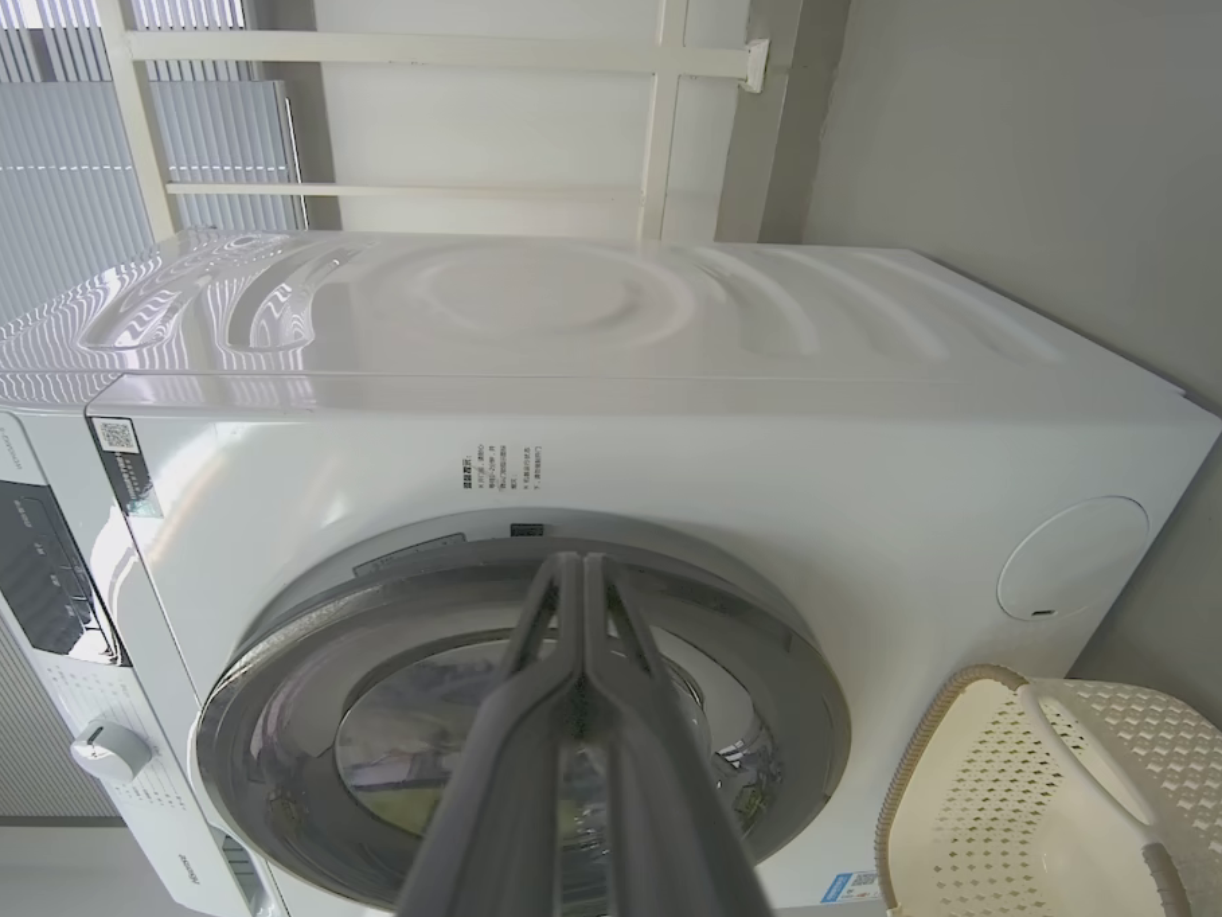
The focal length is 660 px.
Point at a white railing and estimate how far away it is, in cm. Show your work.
Pixel: (674, 61)
Opposite edges: (120, 110), (675, 110)
Apparent span = 675 − 120 = 555 px
Real span ≈ 74.7 cm
Depth = focal length × real span ÷ apparent span = 660 × 74.7 ÷ 555 = 88.8 cm
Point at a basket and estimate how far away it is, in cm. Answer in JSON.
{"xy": [1085, 824], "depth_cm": 51.0}
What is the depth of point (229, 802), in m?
0.41
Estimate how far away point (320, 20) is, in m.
0.87
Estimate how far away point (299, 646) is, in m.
0.36
